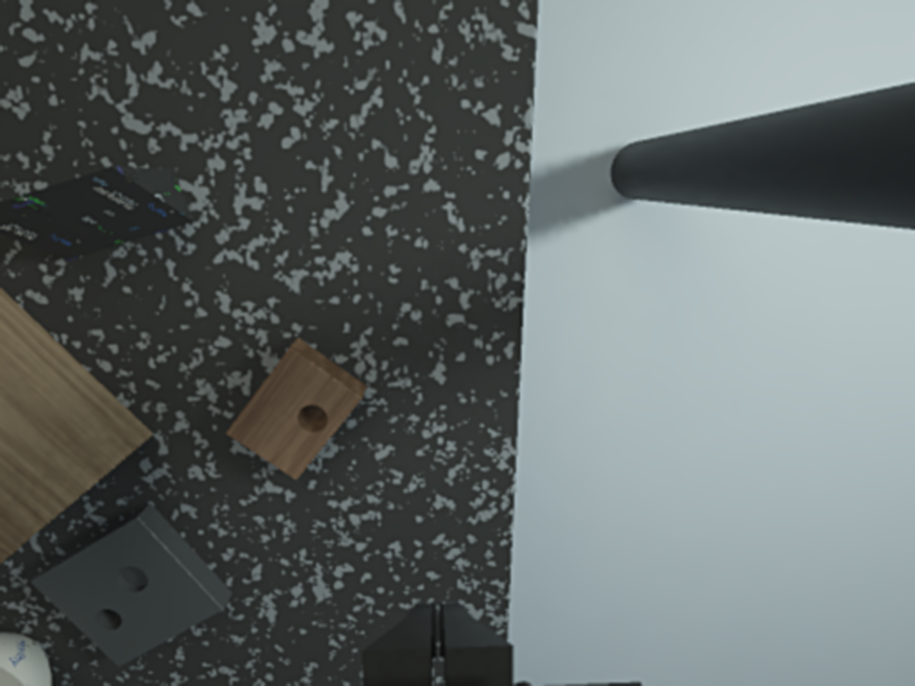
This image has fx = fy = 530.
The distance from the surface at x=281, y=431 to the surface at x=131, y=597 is 155 millimetres.
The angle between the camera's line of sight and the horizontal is 73°.
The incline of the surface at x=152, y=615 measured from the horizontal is 0°.
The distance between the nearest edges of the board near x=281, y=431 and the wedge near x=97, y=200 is 80 millimetres.
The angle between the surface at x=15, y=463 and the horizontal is 90°.
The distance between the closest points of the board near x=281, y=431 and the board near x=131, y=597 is 81 millimetres.
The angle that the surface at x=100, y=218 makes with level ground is 61°.
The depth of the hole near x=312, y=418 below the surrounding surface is 14 millimetres.
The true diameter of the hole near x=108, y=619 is 16 millimetres.
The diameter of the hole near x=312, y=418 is 17 millimetres.
